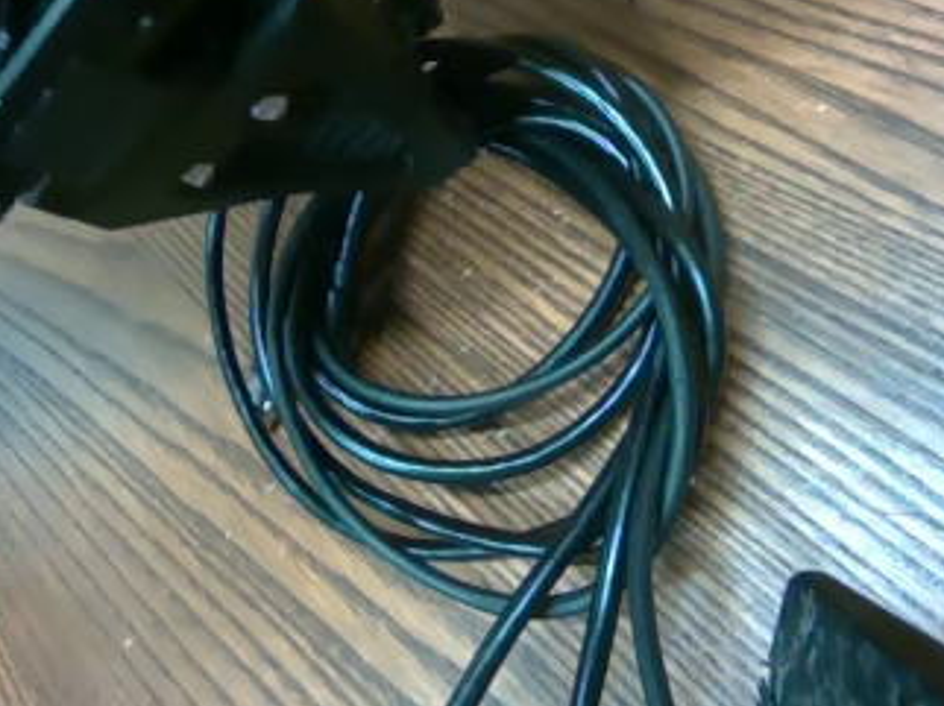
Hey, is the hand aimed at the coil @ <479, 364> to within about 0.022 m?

no

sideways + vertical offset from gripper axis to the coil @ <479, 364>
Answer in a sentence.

To center the coil @ <479, 364> on the tool axis, the gripper moves 2.1 cm right and 3.9 cm down.

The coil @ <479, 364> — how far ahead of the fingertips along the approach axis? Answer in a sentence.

Counting only the direction the gripper points, the coil @ <479, 364> is ahead of the jaw tips by 11.6 cm.

